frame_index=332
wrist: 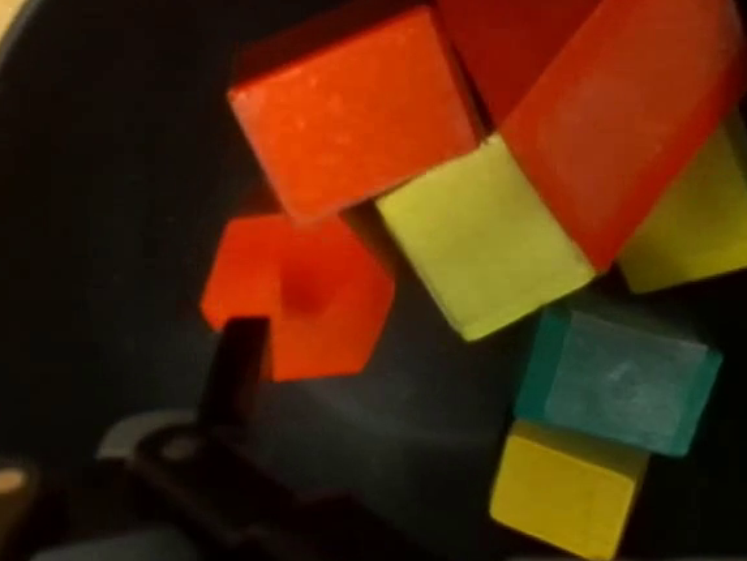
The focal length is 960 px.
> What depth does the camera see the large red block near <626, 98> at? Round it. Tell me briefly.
15 centimeters, roughly.
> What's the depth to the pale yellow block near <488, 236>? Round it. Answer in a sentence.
I'd estimate 17 centimeters.
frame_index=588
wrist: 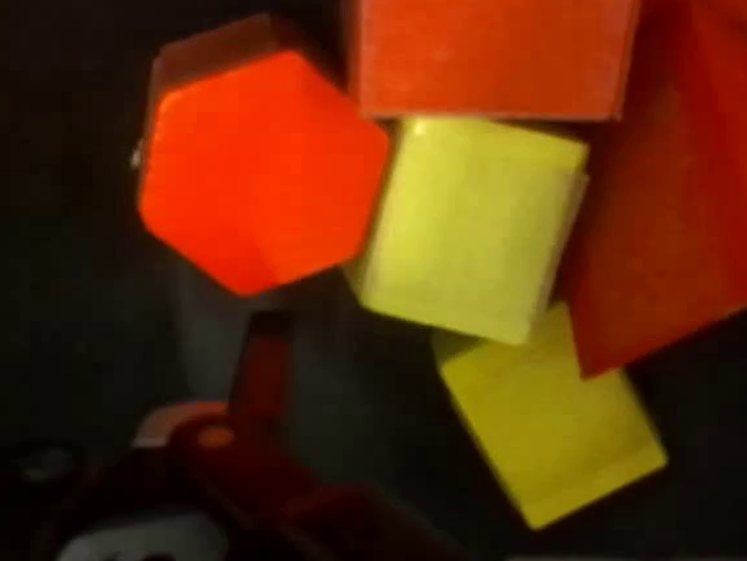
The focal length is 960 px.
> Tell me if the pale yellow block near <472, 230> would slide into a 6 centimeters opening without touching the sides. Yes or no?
yes
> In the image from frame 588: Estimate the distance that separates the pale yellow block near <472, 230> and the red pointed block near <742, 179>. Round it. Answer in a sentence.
The distance is about 4 centimeters.
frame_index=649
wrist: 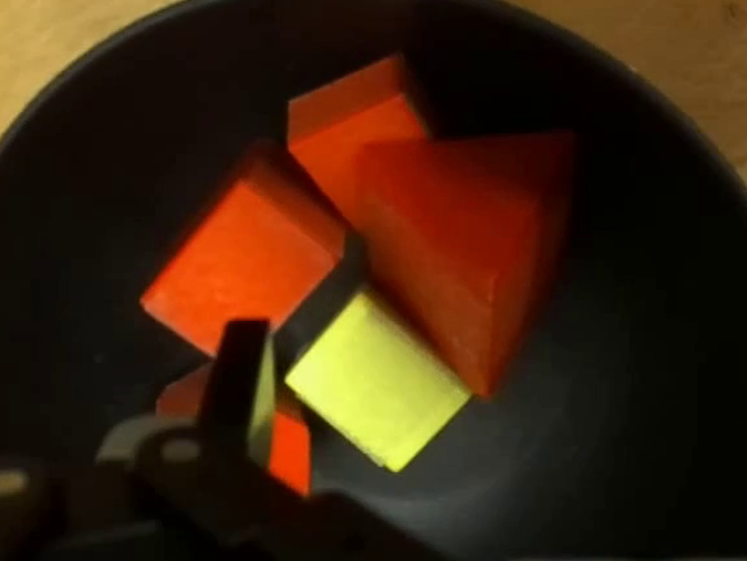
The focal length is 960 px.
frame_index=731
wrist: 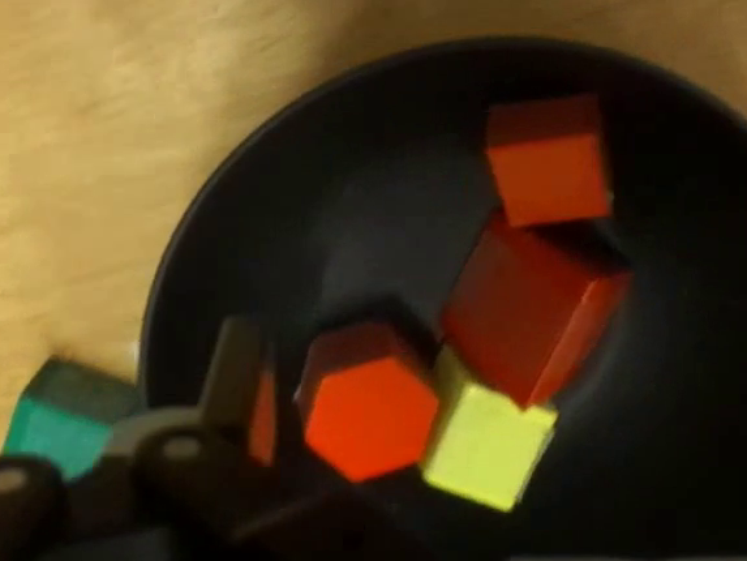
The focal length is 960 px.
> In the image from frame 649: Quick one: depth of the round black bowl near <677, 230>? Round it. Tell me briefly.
Roughly 19 centimeters from the viewpoint.
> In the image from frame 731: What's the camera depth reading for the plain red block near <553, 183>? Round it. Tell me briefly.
25 centimeters from the camera.
